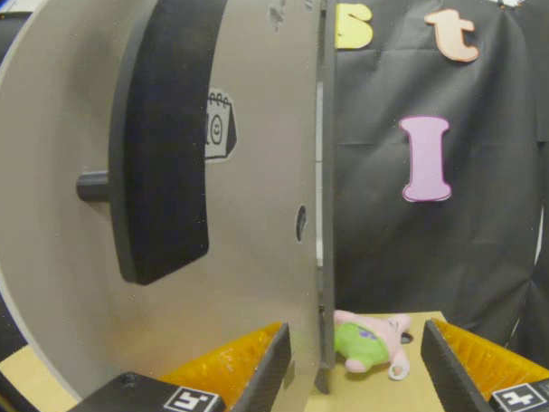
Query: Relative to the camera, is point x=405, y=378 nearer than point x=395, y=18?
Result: Yes
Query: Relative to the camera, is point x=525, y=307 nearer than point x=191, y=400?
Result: No
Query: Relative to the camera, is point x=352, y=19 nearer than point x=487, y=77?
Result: No
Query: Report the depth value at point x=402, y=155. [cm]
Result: 83.9
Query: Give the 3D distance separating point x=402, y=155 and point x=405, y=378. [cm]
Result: 72.9
